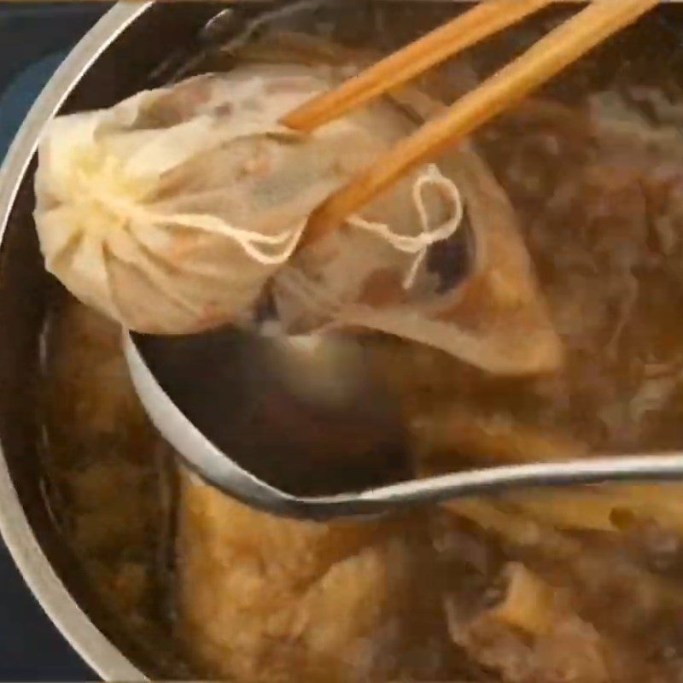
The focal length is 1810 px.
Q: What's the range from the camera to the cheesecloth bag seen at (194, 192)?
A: 17.4 in
